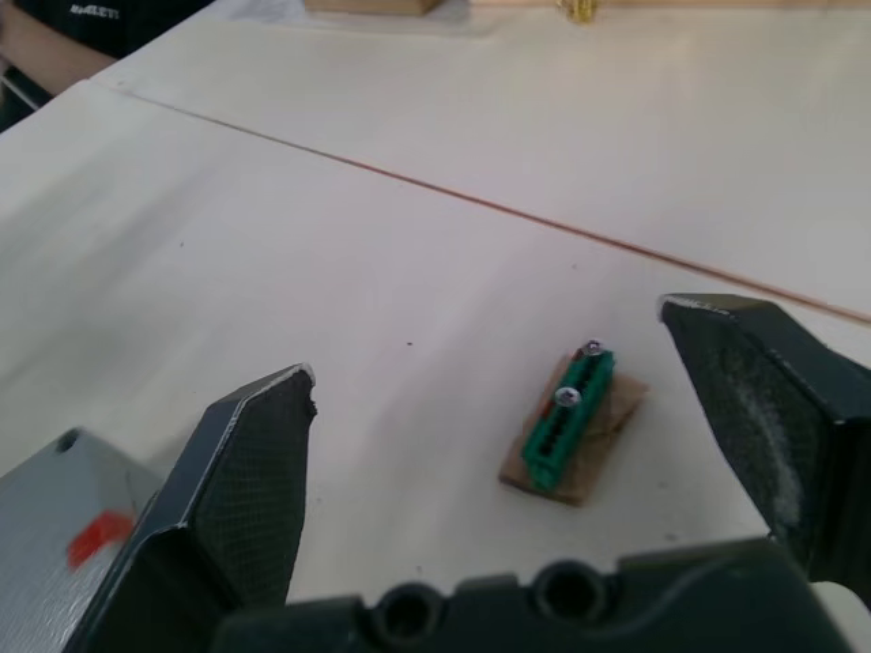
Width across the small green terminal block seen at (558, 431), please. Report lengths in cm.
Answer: 1.2 cm.
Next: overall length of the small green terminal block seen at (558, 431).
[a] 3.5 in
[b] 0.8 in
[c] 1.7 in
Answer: c
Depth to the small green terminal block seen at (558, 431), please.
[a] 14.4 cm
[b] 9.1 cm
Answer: a
